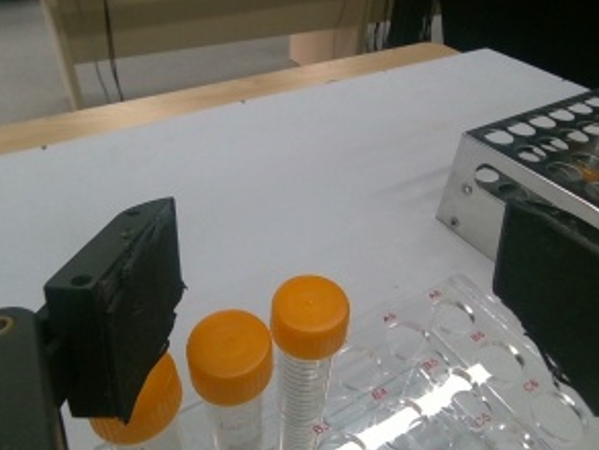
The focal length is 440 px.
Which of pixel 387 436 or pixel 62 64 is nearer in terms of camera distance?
pixel 387 436

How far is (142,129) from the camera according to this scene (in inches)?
16.43

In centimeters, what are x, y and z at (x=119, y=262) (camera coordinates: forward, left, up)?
(7.0, 2.9, -0.6)

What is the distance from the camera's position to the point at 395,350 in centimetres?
16.7

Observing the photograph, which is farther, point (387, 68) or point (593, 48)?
point (593, 48)

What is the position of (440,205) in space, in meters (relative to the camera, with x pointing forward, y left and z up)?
(0.329, -0.104, 0.014)

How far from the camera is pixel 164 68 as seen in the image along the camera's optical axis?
2.195 meters

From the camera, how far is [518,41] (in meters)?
1.276

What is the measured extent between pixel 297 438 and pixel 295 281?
0.057 m

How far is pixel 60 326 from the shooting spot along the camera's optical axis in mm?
64

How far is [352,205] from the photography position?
1.131ft

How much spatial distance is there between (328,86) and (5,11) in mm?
3452

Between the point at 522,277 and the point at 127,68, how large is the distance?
239.8 cm

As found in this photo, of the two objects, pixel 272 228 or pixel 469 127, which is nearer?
pixel 272 228

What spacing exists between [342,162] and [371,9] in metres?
1.620

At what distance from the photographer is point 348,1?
1.703 m

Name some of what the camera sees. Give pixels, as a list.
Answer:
- clear plastic rack (461, 381)

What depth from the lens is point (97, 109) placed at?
1.583ft
